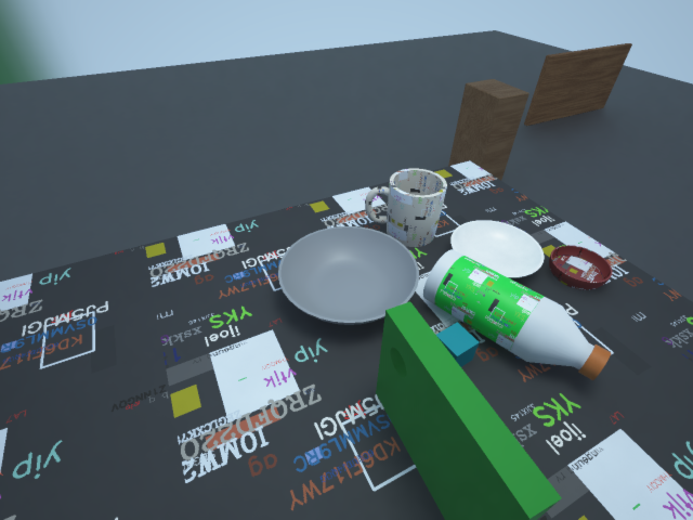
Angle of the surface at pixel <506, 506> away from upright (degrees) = 0
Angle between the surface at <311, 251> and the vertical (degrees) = 42
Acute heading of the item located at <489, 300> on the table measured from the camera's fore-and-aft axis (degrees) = 47
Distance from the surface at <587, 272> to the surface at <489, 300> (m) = 0.20
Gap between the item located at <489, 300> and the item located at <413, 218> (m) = 0.07
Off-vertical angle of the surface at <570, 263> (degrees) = 90
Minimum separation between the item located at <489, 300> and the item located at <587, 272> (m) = 0.09
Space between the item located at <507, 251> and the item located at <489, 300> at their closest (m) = 0.02
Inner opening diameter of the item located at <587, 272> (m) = 0.07
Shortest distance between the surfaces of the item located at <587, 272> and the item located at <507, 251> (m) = 0.01
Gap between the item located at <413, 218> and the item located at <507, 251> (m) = 0.02
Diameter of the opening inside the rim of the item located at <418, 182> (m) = 0.06
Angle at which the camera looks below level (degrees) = 42
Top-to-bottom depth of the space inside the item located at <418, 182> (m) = 0.08
